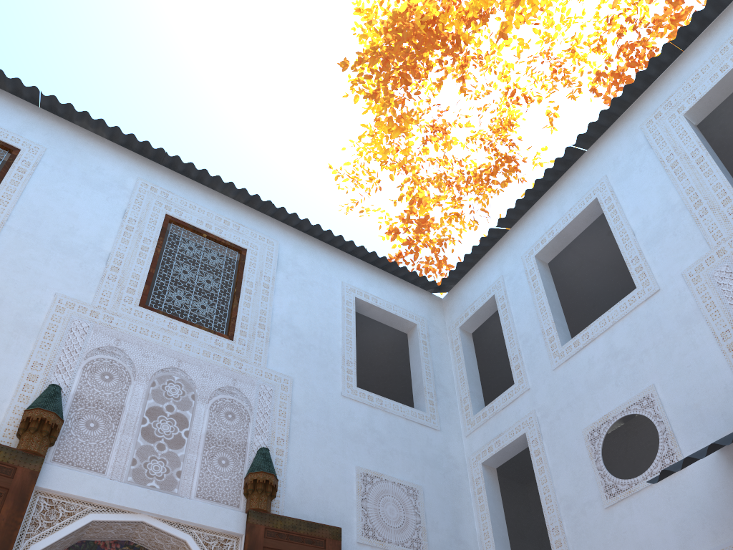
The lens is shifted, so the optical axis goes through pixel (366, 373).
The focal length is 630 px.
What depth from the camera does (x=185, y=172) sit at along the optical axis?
5.05 metres

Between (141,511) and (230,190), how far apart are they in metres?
2.91

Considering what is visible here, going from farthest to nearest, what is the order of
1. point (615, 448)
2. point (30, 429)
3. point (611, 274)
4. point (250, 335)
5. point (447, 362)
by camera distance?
point (615, 448) > point (611, 274) > point (447, 362) > point (250, 335) > point (30, 429)

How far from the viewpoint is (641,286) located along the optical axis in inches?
156

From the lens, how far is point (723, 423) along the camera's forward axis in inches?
126

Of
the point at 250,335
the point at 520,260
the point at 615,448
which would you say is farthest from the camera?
the point at 615,448

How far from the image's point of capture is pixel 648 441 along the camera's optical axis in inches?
292

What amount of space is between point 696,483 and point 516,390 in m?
1.62

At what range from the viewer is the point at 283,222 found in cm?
548

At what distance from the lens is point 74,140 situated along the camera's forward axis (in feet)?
14.9

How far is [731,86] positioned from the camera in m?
3.99

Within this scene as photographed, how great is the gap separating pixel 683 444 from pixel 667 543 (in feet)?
1.73

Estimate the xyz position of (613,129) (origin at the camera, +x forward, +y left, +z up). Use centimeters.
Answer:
(471, -185, 183)

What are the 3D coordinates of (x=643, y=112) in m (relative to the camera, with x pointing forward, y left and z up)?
(4.48, -1.98, 1.87)

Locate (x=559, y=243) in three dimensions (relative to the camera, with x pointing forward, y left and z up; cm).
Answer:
(493, -152, 102)

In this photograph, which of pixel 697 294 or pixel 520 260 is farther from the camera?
pixel 520 260

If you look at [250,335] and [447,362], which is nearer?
[250,335]

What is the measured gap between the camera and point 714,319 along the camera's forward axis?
3424mm

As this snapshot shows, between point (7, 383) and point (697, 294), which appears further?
point (697, 294)

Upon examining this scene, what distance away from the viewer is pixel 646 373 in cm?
370

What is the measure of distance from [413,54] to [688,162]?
5.51 metres

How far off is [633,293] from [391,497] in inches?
81.1

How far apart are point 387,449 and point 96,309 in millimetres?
2137
